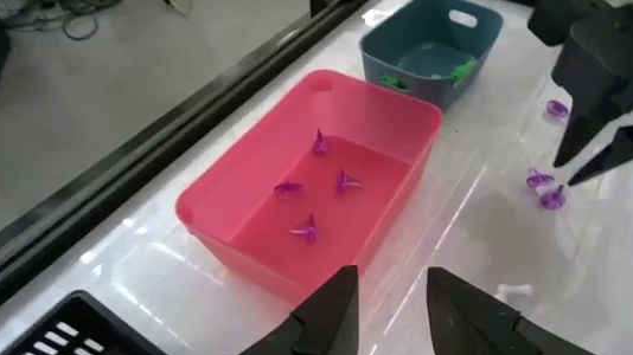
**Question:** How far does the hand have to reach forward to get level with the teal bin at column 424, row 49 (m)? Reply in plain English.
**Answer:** 0.403 m or so.

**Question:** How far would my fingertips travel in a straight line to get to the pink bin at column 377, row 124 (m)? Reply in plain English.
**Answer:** I estimate 0.258 m.

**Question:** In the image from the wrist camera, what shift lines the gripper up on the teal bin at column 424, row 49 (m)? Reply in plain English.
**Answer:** Jog 0.067 m to the right and 0.088 m up.

